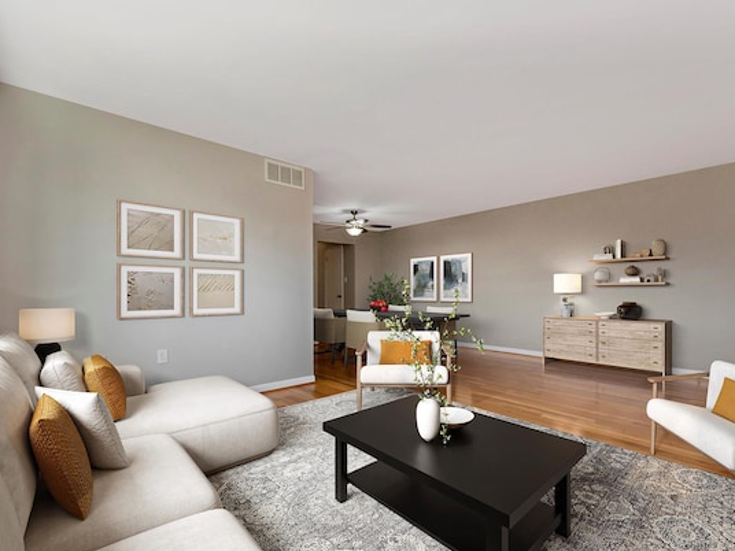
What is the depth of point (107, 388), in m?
2.225
